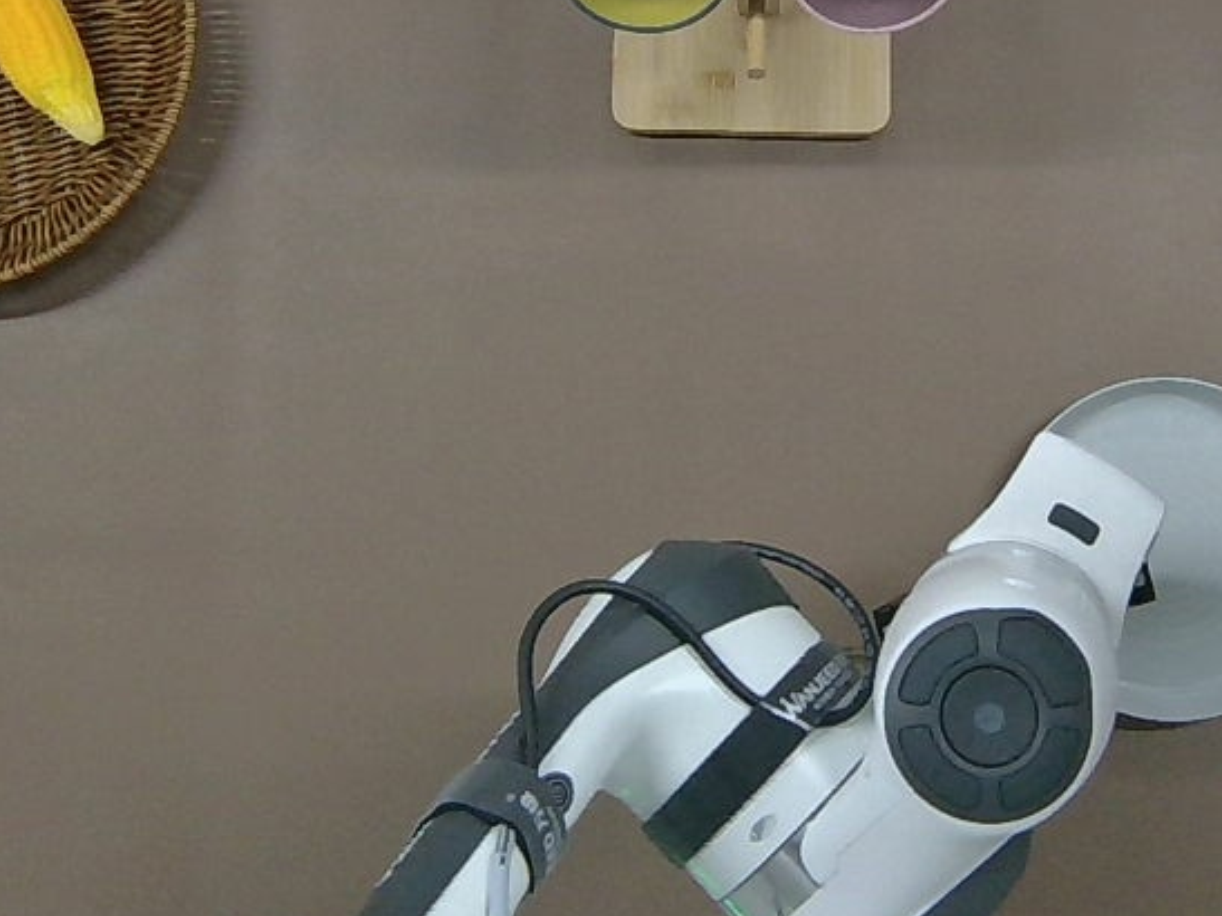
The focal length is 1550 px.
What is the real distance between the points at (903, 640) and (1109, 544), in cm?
15.9
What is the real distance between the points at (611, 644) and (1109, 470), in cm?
23.1
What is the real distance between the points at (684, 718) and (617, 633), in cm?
3.8
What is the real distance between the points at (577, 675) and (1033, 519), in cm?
21.0
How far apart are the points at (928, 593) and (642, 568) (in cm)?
11.2
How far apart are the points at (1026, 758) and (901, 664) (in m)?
0.050
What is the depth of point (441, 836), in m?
0.480
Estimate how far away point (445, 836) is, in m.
0.479
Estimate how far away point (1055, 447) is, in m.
0.662
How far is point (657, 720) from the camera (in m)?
0.550
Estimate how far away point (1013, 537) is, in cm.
64.8
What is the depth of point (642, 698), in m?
0.546
